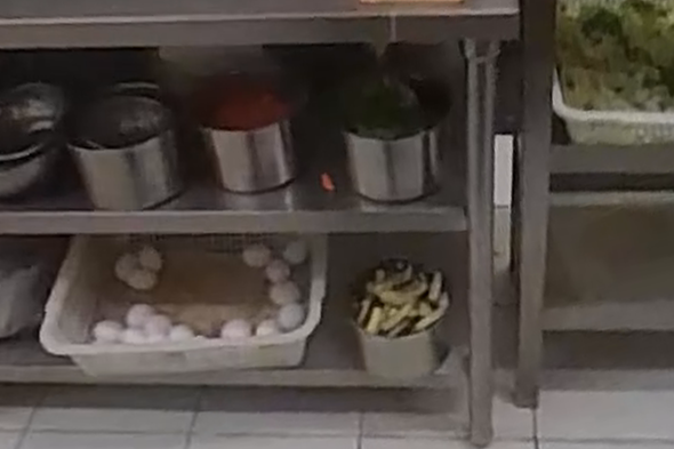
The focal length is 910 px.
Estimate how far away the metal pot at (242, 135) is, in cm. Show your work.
Edges: (248, 76), (248, 195)
Physical span: about 17.7 cm
Span in the image = 195 - 76 = 119 px
Depth = focal length * physical span / span in the image = 910 * 17.7 / 119 = 135.4 cm
